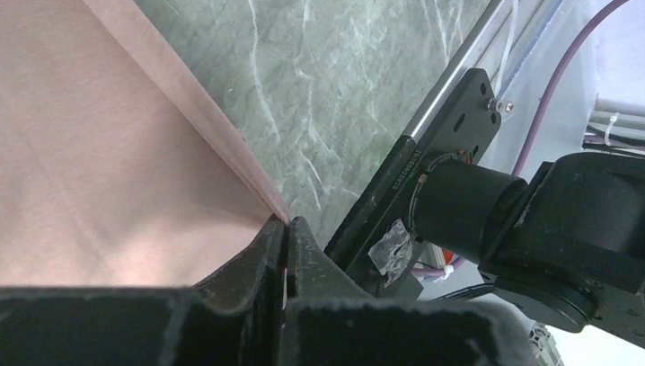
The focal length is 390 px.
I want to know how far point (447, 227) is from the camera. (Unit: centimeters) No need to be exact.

25cm

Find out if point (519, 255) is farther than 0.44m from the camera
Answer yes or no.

no

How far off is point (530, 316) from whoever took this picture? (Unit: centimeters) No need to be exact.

21cm

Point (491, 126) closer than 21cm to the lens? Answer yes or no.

no

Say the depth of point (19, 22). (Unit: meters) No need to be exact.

0.12m

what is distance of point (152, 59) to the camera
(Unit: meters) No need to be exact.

0.15m

